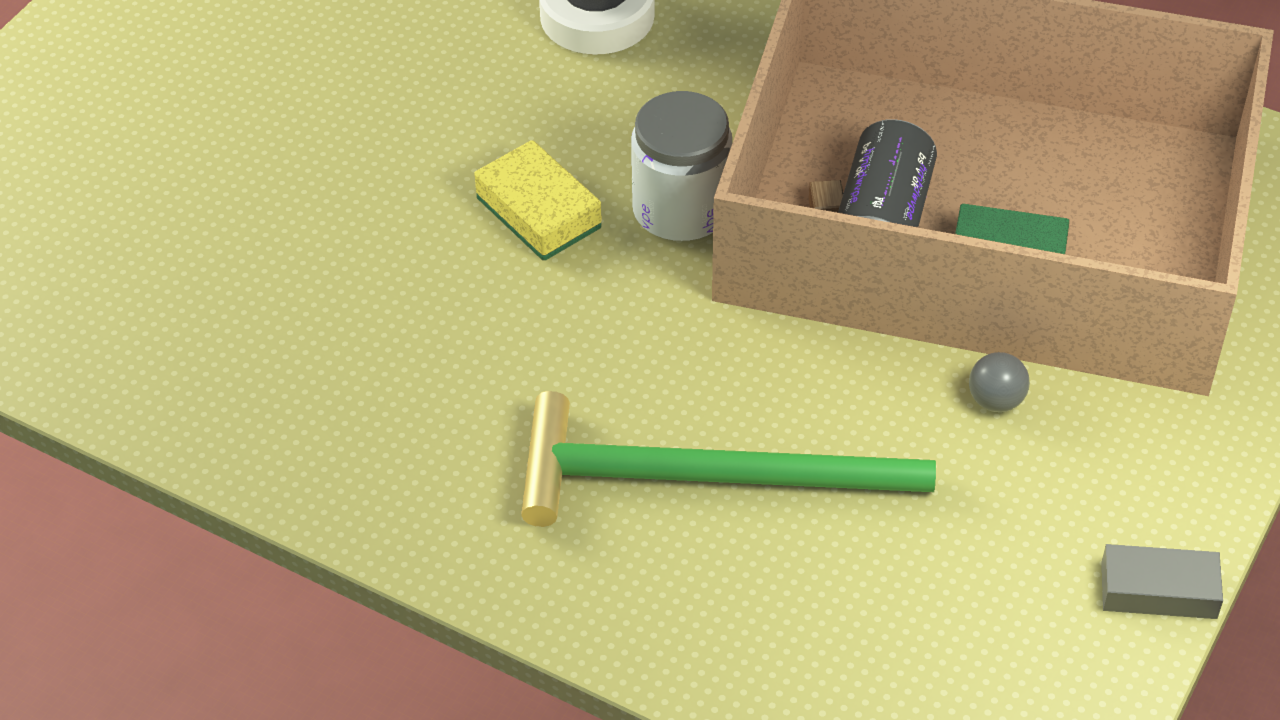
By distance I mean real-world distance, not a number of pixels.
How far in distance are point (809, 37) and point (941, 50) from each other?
11.7 centimetres

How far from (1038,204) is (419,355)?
534 millimetres

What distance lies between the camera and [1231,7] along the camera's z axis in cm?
350.1

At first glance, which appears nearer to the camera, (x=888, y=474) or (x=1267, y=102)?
(x=888, y=474)

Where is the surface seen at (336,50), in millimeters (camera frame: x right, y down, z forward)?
(-272, -277, 2117)

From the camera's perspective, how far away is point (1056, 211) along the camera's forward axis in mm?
1976

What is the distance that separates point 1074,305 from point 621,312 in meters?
0.362

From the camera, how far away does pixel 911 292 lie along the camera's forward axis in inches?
72.83

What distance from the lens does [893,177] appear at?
6.257ft

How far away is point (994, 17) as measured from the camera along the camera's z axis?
6.565 feet

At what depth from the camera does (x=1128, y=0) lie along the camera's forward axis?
11.526 ft

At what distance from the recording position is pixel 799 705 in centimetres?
167.3

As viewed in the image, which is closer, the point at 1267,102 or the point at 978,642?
the point at 978,642

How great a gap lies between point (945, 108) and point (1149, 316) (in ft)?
1.113

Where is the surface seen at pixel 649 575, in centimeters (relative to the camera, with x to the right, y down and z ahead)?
(0.7, 15.9, 174.7)

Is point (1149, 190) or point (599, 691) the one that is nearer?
point (599, 691)

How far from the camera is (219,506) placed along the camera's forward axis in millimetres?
1792
